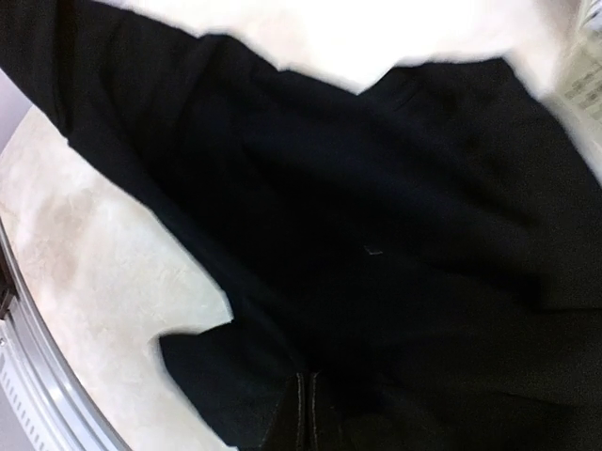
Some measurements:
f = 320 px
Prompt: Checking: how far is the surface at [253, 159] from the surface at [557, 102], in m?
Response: 0.266 m

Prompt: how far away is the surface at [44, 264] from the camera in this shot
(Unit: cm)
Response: 26.3 cm

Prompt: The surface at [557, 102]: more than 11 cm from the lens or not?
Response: yes

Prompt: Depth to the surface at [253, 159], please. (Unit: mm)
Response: 229 mm

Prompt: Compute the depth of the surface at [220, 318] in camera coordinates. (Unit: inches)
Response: 8.4 in

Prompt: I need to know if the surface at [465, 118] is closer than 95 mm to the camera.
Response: no

